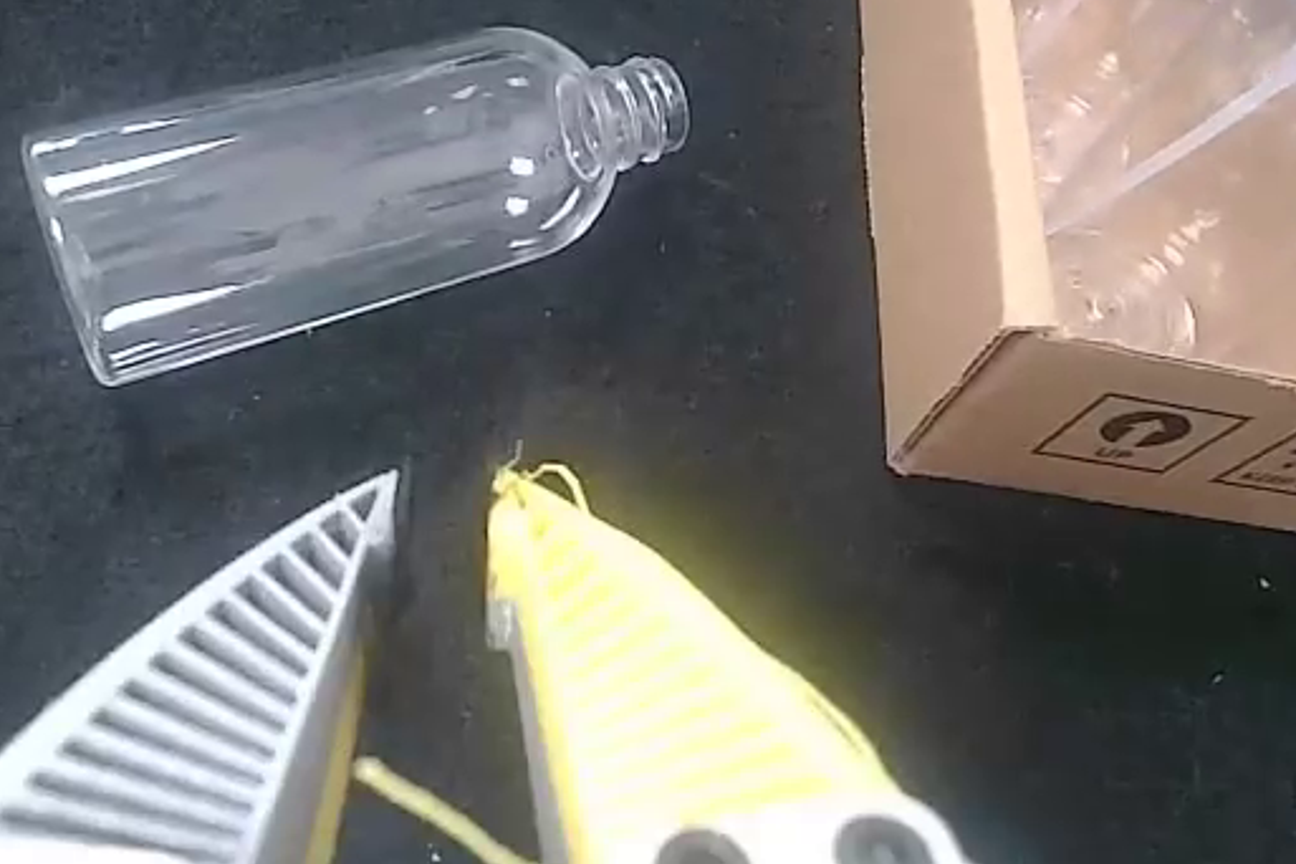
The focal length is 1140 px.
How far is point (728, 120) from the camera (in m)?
0.248
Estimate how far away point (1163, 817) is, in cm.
18.4
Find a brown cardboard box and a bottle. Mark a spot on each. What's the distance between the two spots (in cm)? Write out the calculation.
Brown cardboard box: at (1004, 400), depth: about 18.1 cm
Bottle: at (218, 223), depth: about 18.4 cm
Gap across the image: about 12.8 cm
Depth gap = 18.4 - 18.1 = 0.3 cm
Total distance = sqrt(gap across the image^2 + depth gap^2) = sqrt(12.8^2 + 0.3^2) = 12.8 cm
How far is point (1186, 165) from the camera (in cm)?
25.2
